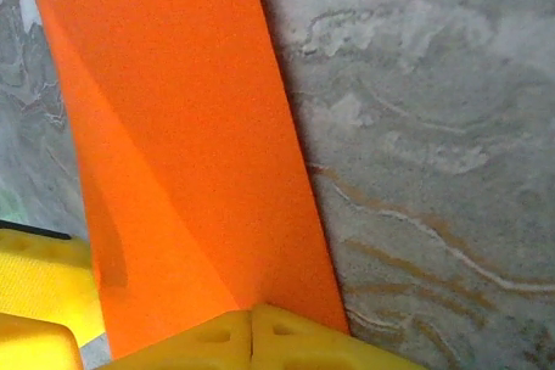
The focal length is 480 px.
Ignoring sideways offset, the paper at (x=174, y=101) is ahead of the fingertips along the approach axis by 27 millimetres.
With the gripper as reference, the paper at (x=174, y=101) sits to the left.
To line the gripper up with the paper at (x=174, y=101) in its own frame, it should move 16 millimetres to the left and 38 millimetres up.
